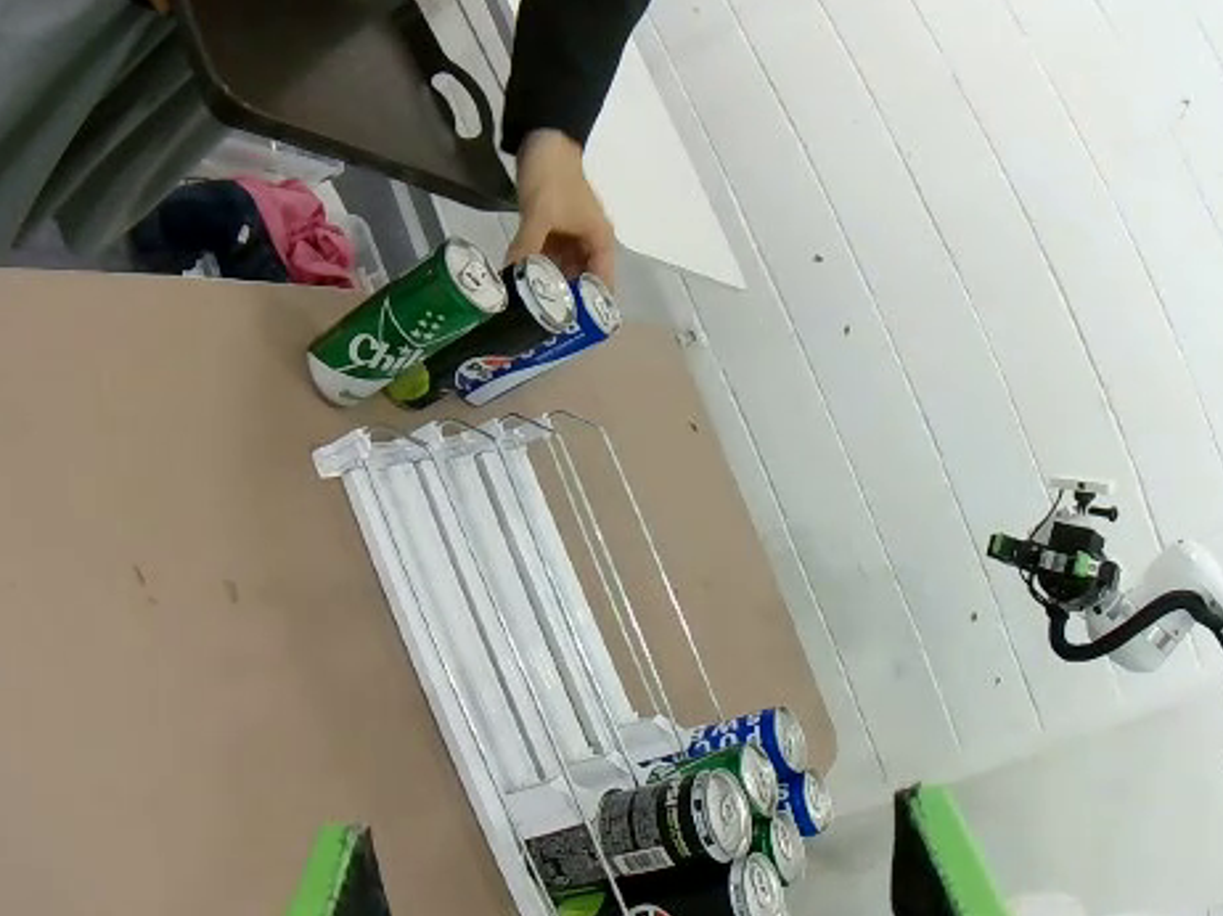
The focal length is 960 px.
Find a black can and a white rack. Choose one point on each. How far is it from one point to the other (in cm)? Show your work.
Black can: at (686, 822), depth ≈ 52.3 cm
White rack: at (541, 724), depth ≈ 65.4 cm
Offset in the image plane ≈ 10.2 cm
Depth offset = 65.4 − 52.3 = 13.1 cm
Distance = √(offset in the image plane² + depth offset²) = √(10.2² + 13.1²) = 16.6 cm
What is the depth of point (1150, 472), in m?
1.90
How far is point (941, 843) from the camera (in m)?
0.12
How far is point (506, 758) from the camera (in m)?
0.61
